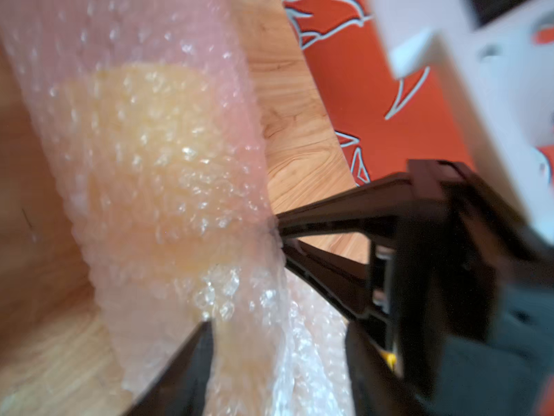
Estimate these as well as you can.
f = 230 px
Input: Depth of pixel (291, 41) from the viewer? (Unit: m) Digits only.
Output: 0.365
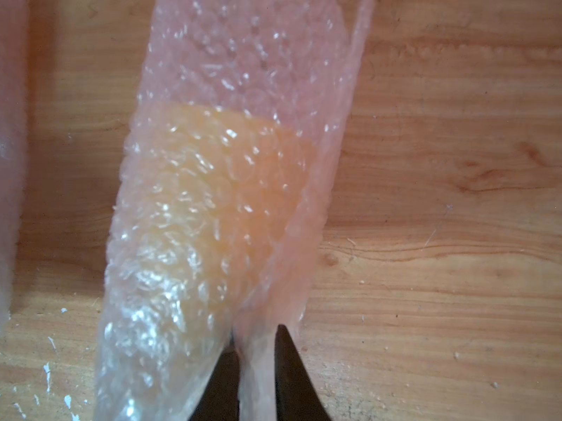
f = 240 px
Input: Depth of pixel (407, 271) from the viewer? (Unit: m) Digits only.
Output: 0.163
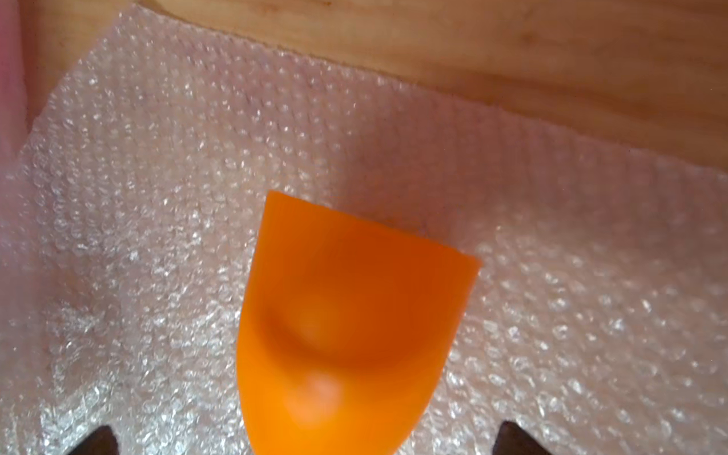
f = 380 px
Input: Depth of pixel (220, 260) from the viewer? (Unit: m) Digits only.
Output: 0.211
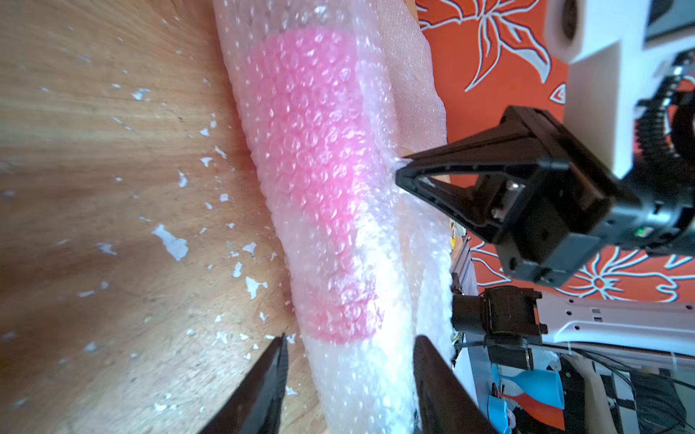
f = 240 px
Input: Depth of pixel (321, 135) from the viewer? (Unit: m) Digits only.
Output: 0.137
